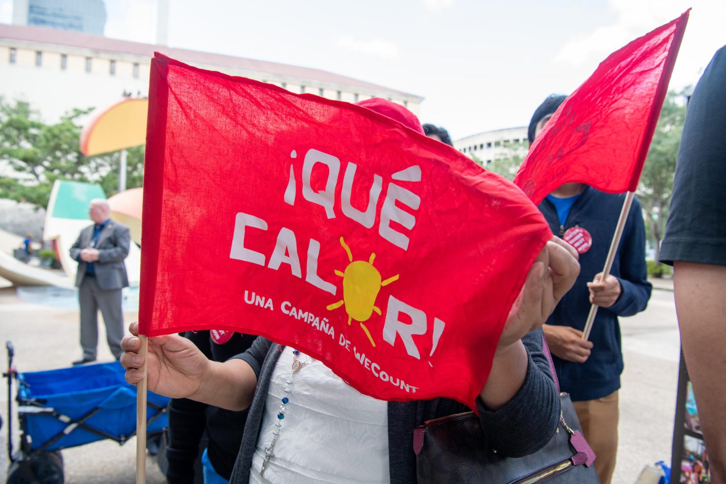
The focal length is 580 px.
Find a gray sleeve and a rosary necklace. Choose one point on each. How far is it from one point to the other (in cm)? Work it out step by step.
Gray sleeve: pixel (525, 409), depth ≈ 79.2 cm
Rosary necklace: pixel (283, 408), depth ≈ 98.4 cm
Gap in the image plane ≈ 36.0 cm
Depth gap = 98.4 - 79.2 = 19.2 cm
Distance = √(gap in the image plane² + depth gap²) = √(36.0² + 19.2²) = 40.8 cm
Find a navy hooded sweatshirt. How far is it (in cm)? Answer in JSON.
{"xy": [578, 297], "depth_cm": 137.5}
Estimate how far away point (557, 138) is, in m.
1.06
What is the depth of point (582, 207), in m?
1.39
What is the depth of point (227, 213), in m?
0.92
